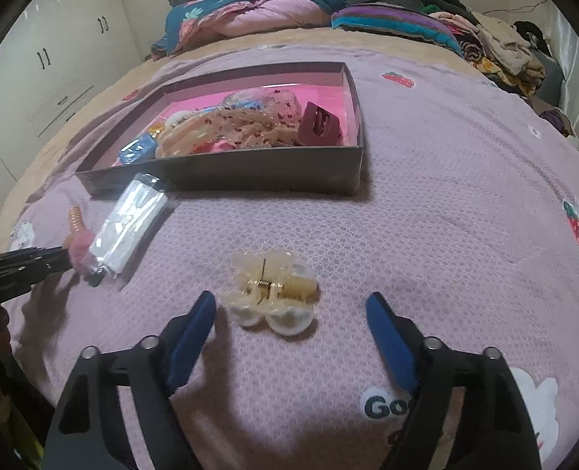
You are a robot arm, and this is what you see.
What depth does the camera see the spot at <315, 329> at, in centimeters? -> Approximately 11.0 cm.
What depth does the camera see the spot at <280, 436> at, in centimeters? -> Approximately 7.9 cm.
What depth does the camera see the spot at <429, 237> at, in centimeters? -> Approximately 12.9 cm.
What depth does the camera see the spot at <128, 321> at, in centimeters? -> Approximately 11.8 cm.
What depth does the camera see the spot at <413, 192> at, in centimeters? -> Approximately 15.1 cm.
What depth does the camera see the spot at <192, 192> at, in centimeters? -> Approximately 17.4 cm.
